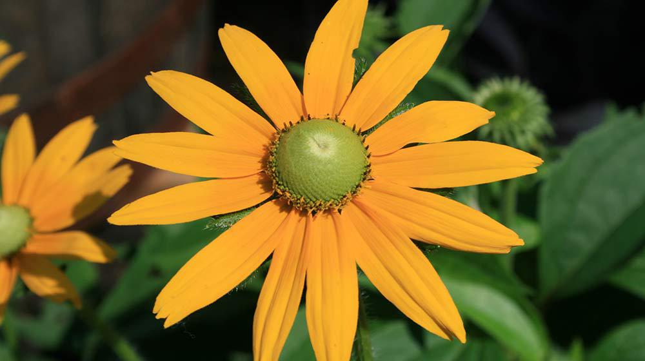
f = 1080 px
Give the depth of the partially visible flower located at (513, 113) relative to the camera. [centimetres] About 33.9 cm.
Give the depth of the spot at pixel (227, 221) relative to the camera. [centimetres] About 25.5 cm.
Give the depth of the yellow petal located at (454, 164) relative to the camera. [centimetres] About 25.2 cm.
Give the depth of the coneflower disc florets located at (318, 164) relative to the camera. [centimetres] About 25.3 cm.
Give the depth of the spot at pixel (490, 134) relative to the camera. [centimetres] About 34.4 cm.
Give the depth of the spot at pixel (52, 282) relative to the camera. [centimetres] About 28.1 cm.
